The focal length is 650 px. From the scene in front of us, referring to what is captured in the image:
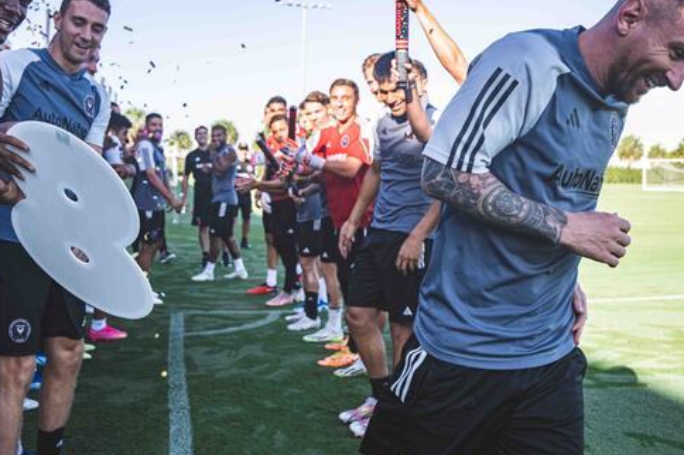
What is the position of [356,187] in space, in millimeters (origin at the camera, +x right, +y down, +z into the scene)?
(132, -357, 5696)

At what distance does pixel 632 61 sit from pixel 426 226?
172cm

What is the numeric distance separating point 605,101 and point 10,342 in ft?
8.74

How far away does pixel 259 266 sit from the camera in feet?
41.3

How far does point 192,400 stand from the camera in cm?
487

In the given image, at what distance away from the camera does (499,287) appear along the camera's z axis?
207 cm

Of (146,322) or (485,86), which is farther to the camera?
(146,322)

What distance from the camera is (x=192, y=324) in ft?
24.3

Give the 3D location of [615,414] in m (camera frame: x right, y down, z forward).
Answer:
(1.97, 1.35, 4.71)

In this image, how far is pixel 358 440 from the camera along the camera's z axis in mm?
4274

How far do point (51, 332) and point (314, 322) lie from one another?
4460 millimetres

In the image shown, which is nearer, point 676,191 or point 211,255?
point 211,255

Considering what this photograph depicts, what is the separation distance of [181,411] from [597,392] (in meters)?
3.21

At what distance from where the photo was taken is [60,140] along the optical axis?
7.99ft

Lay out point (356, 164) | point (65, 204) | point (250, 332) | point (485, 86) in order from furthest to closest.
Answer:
point (250, 332)
point (356, 164)
point (65, 204)
point (485, 86)

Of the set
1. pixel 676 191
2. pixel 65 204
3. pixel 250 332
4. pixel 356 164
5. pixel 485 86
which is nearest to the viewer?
pixel 485 86

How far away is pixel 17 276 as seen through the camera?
9.78ft

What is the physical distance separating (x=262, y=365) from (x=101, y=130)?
9.68 feet

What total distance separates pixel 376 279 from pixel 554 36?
250 cm

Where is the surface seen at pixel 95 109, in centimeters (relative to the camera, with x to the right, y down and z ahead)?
(-132, -63, 346)

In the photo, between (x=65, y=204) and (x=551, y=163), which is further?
(x=65, y=204)

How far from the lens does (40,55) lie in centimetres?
316

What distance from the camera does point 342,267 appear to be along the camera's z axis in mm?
6023
